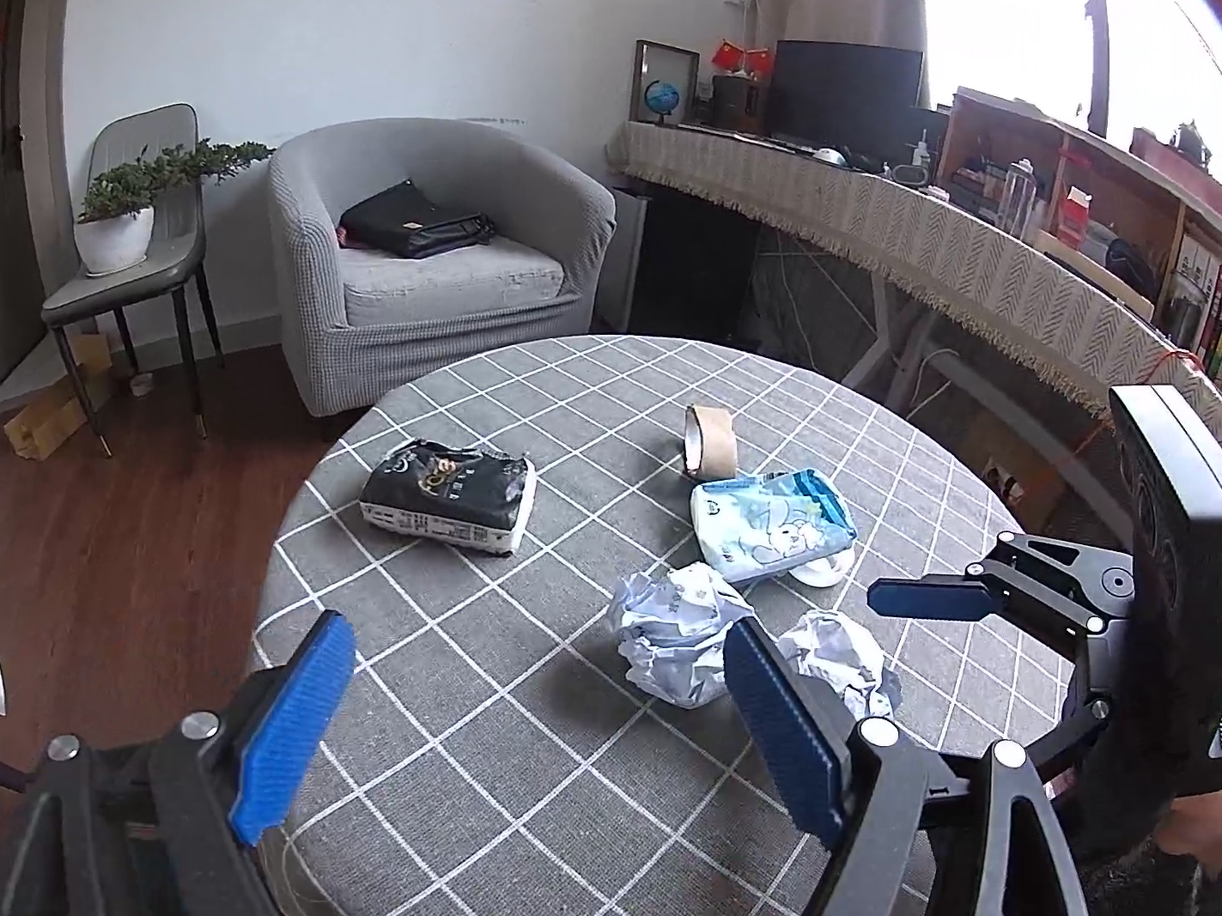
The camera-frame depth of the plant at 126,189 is 73.5 cm.
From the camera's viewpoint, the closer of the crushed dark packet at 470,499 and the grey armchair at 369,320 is the crushed dark packet.
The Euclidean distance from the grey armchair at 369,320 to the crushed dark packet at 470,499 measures 81.9 cm.
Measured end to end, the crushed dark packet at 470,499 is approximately 7.5 cm.
